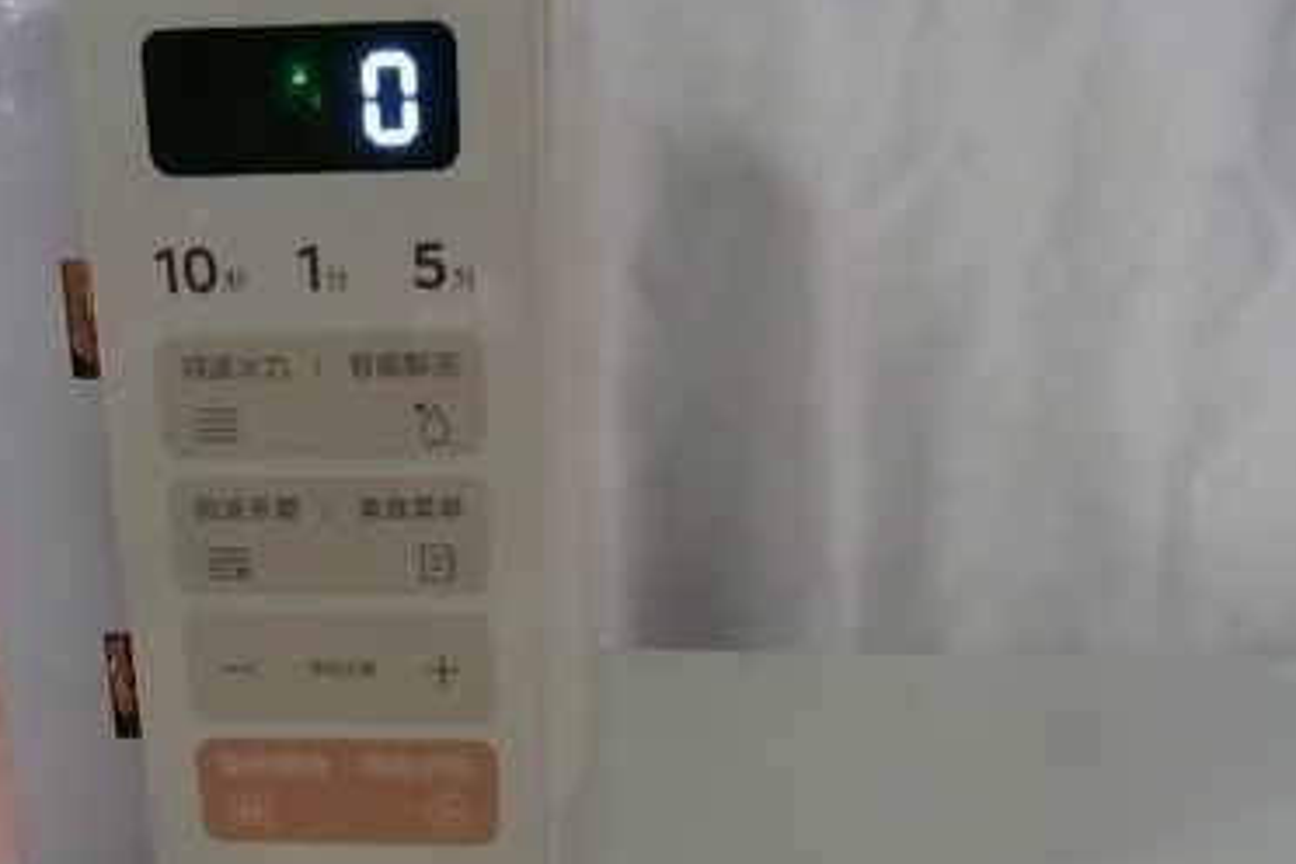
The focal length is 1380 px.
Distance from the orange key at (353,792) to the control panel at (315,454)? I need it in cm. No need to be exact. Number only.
7
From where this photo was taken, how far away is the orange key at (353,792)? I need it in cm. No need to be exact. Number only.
27
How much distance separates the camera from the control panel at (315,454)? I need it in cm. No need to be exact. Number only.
25
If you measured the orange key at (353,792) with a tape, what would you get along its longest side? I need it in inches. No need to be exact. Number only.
2
